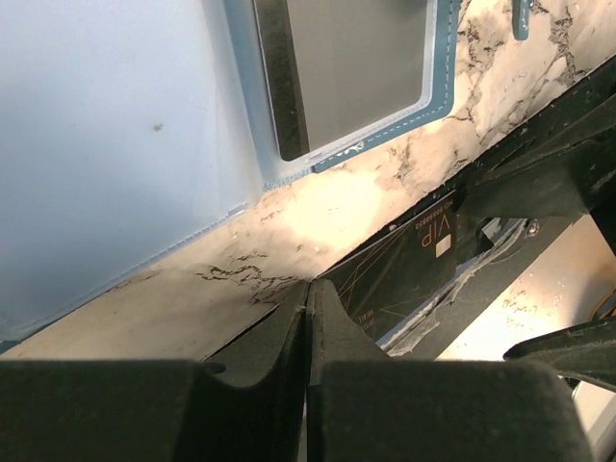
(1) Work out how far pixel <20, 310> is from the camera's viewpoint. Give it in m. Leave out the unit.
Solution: 0.076
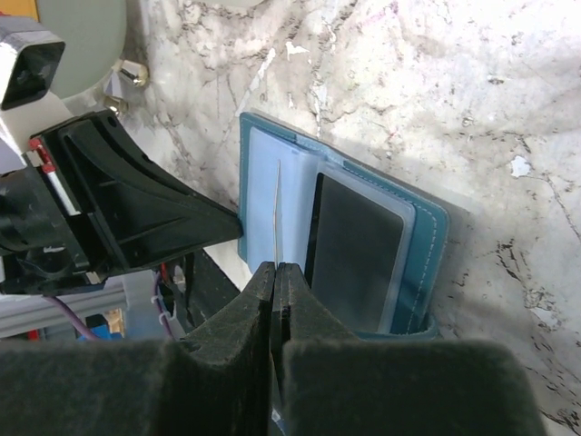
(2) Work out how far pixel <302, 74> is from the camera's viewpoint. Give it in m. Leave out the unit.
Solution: 0.198
